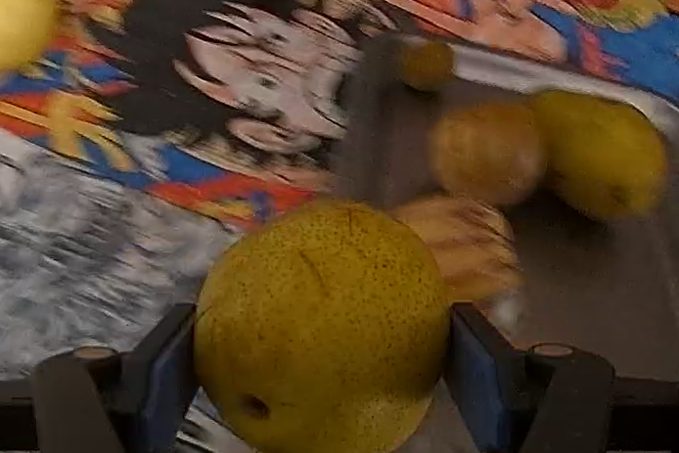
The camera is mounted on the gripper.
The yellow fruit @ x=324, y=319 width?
4.8 cm
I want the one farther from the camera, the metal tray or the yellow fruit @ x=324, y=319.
the metal tray
